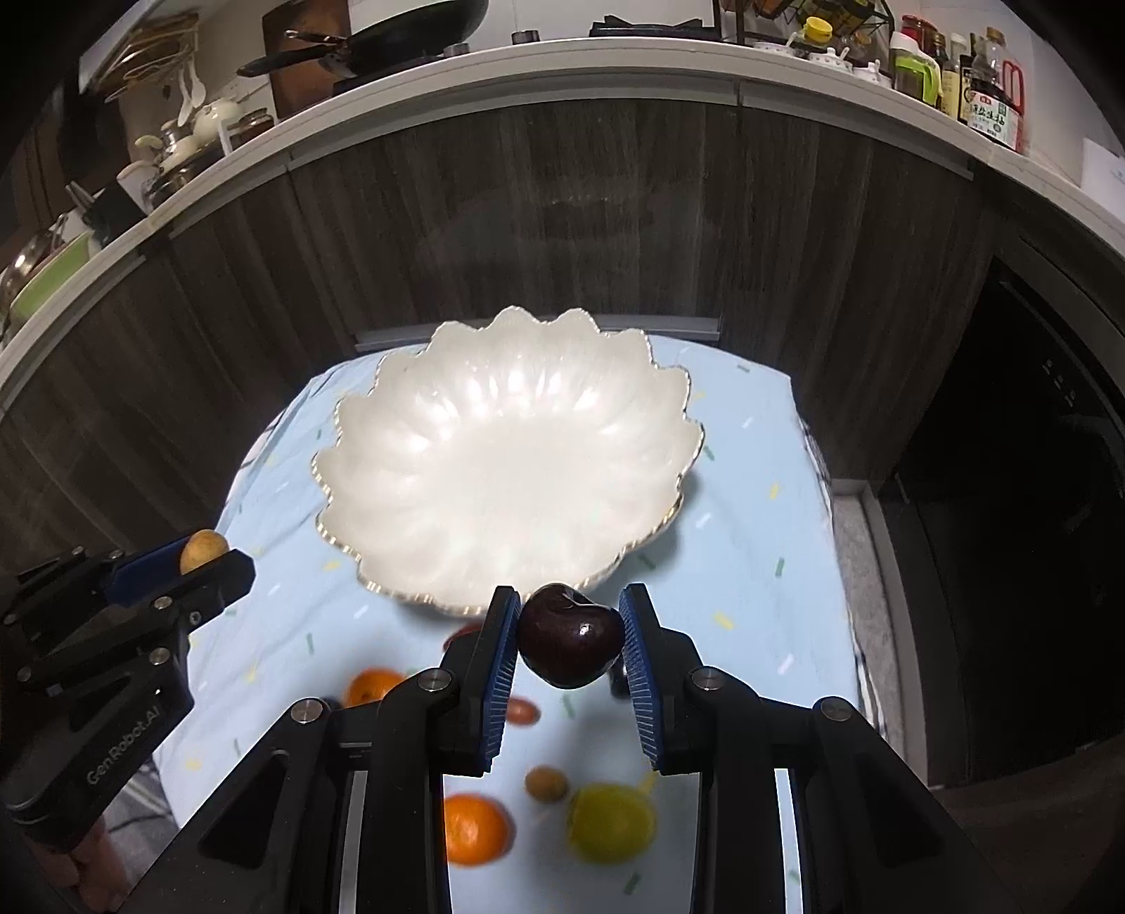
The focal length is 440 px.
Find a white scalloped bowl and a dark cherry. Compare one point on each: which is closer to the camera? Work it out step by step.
White scalloped bowl: at (521, 452), depth ≈ 36.2 cm
Dark cherry: at (568, 639), depth ≈ 10.3 cm
Compare the depths: 10.3 < 36.2
Closer: dark cherry
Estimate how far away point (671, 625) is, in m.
0.262
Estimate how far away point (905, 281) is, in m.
0.433
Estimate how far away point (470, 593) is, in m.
0.272
